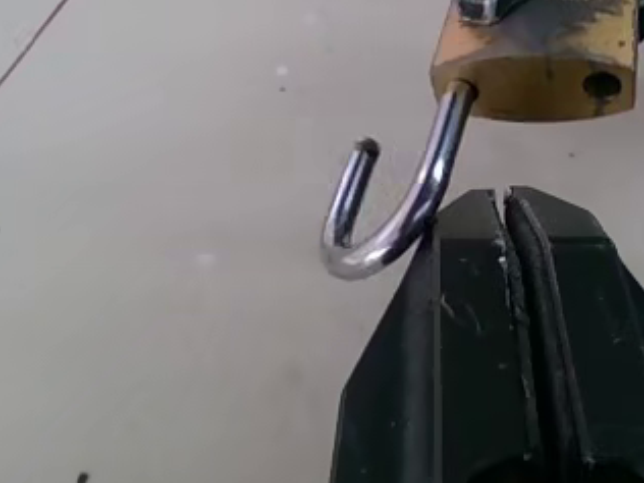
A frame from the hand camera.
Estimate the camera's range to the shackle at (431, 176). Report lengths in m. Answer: 0.091 m.
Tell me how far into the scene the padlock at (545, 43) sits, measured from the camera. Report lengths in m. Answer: 0.092 m.
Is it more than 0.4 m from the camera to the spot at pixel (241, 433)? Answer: Nope.
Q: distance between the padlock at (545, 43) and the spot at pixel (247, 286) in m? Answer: 0.156 m.
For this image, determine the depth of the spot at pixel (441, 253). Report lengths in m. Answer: 0.076 m.
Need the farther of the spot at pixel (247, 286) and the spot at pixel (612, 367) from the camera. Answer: The spot at pixel (247, 286).
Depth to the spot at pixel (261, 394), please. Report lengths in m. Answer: 0.214 m.
